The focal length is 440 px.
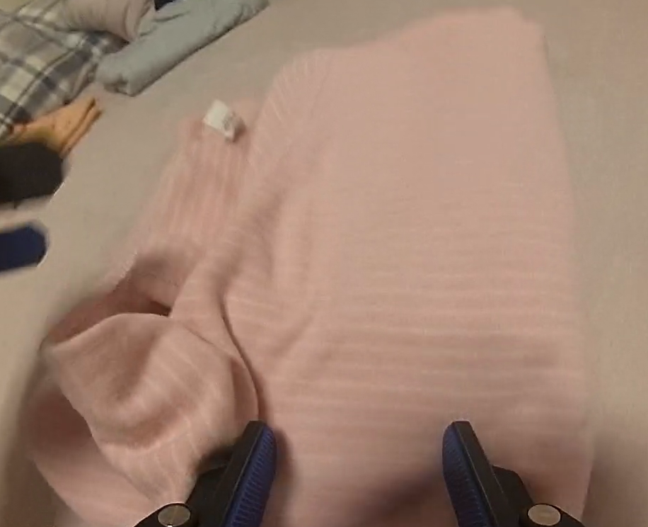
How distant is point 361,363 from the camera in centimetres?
12.2

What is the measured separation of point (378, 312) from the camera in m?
0.129

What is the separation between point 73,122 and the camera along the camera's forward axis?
0.496 metres

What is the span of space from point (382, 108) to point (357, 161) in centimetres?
3.5

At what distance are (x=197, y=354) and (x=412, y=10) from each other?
1.241ft

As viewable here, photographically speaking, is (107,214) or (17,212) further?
(17,212)

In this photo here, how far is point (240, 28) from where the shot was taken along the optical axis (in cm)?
51.4

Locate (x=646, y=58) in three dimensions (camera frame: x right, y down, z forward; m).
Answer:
(0.206, -0.148, 0.209)

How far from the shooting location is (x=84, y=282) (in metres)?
0.257

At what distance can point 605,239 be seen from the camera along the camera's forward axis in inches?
5.49

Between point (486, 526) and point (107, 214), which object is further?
point (107, 214)

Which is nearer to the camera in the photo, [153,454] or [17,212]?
[153,454]

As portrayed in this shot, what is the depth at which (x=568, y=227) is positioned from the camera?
12.9 cm

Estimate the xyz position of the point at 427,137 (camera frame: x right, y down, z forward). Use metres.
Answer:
(0.040, -0.050, 0.164)

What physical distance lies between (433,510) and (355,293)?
0.068 meters

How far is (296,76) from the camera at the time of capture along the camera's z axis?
0.700 ft

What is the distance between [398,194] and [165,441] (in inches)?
4.30

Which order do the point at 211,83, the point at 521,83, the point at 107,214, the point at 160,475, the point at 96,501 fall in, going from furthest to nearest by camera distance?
the point at 211,83, the point at 107,214, the point at 521,83, the point at 96,501, the point at 160,475

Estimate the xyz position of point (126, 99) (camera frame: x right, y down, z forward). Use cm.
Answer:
(-26.5, -22.5, 51.5)

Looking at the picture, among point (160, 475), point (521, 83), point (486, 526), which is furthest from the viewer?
point (521, 83)

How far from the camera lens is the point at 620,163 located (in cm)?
15.9

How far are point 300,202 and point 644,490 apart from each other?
148mm

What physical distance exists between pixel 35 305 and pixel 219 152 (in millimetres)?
200
